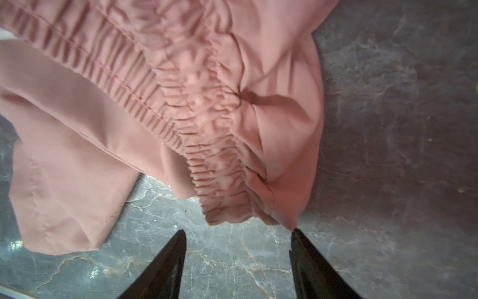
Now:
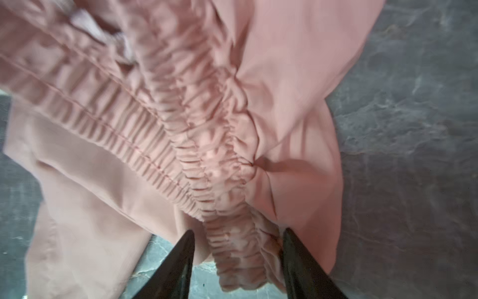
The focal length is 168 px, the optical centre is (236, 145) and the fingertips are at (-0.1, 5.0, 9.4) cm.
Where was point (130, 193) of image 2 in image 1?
[115, 132]
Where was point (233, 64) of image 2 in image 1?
out of view
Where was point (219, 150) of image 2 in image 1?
[202, 75]
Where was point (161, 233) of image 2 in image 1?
[149, 171]
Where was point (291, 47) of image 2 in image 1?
out of view
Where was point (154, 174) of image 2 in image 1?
[136, 105]
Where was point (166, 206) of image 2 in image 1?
[152, 144]
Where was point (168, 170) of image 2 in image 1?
[151, 101]
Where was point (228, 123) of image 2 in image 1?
[210, 45]
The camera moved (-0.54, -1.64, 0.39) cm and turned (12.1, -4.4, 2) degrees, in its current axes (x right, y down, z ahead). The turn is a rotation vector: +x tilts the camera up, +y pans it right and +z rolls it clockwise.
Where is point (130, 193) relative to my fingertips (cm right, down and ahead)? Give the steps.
In image 1: (115, 132)
Lens distortion: small, but non-square pixels can throw off triangulation
Estimated depth ≈ 11.2 cm
Right of the camera ≈ -7.0 cm
Down from the camera ≈ 3.0 cm
Offset = (right, down, depth) − fingertips = (-7.0, 3.0, 11.2) − (-0.1, 5.0, 9.4) = (-6.9, -2.0, 1.8) cm
Between the fingers? no
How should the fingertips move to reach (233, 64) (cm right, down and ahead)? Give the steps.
In image 1: out of view, so can't triangulate
Estimated depth ≈ 7.6 cm
Right of the camera ≈ -0.1 cm
Down from the camera ≈ -3.4 cm
Offset = (right, down, depth) − fingertips = (-0.1, -3.4, 7.6) − (-0.1, 5.0, 9.4) = (0.0, -8.4, -1.8) cm
Between the fingers? no
